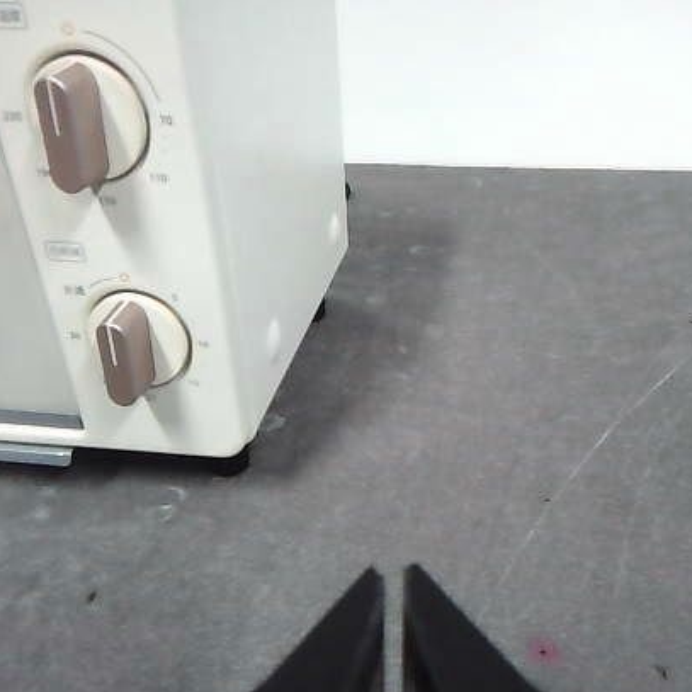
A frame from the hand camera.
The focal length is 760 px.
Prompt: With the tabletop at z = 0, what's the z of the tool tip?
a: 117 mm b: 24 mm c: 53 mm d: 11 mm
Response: a

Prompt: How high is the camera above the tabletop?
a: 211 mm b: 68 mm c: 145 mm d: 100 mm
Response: a

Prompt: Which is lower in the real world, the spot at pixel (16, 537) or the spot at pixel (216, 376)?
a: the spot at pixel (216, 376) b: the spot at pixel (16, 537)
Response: b

